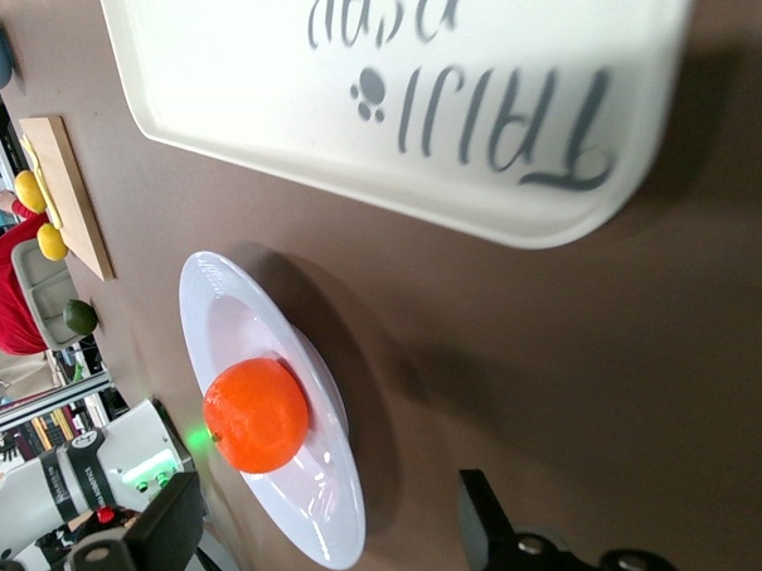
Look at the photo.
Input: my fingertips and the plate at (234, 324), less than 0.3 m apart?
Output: Yes
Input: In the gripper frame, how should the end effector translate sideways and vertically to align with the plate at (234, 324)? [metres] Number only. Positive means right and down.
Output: (-0.077, -0.024)
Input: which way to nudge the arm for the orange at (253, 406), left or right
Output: left
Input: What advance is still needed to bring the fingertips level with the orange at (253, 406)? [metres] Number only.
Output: 0.132
